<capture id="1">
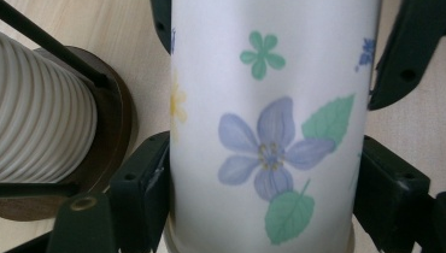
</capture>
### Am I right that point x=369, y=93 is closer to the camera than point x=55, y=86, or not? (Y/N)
Y

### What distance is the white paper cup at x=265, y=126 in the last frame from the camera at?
5.0cm

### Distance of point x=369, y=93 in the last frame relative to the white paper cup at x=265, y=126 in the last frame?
3.5cm

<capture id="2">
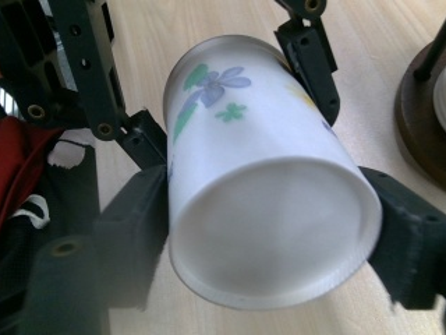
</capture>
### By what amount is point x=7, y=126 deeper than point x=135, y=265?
22.9cm

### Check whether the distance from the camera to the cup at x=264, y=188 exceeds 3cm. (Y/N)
Y

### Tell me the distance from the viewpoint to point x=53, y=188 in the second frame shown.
27.0cm

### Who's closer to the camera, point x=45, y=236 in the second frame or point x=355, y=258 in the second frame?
Point x=355, y=258 in the second frame

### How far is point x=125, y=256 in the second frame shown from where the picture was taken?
6.0cm

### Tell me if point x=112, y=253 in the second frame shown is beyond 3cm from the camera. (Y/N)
Y

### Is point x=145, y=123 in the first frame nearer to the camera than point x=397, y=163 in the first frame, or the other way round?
Point x=397, y=163 in the first frame

